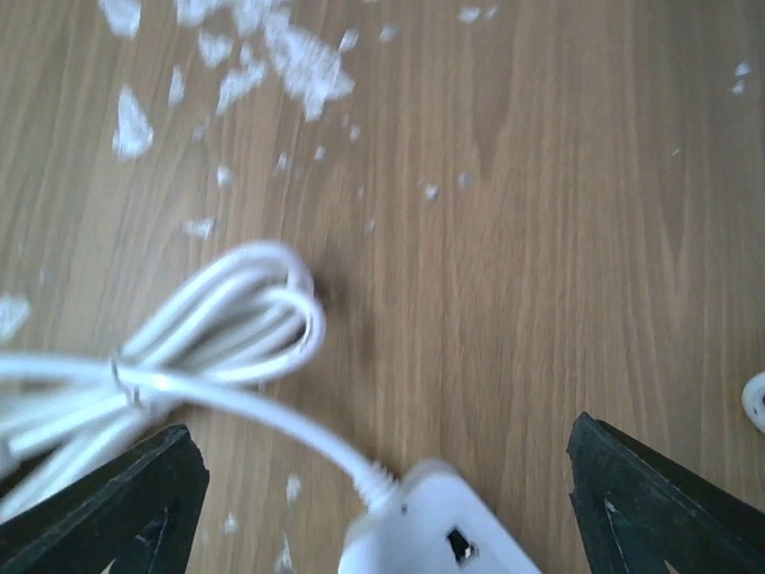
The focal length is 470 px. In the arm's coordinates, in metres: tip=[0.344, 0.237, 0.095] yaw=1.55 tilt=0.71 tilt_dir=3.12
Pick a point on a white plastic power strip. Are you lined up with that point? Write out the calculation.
White plastic power strip: pixel (424, 532)
Going straight down, the gripper lands at: (386, 431)
Gap right in the picture ≈ 0.012 m
Gap up in the picture ≈ -0.028 m
Picture right, in the arm's axes = (cos(yaw), sin(yaw)) = (cos(1.55), sin(1.55)) = (0.021, 1.000)
Picture up, in the arm's axes = (-sin(yaw), cos(yaw)) = (-1.000, 0.021)
Move = gap right * picture right + gap up * picture up = 0.012 * (0.021, 1.000) + (-0.028) * (-1.000, 0.021) = (0.028, 0.011) m
New position = tip + move = (0.344, 0.237) + (0.028, 0.011) = (0.372, 0.248) m
Length of the move = sqrt(0.028^2 + 0.011^2) = 0.030 m
Lined up (within 0.02 m)? 0.030 >= 0.02, so no
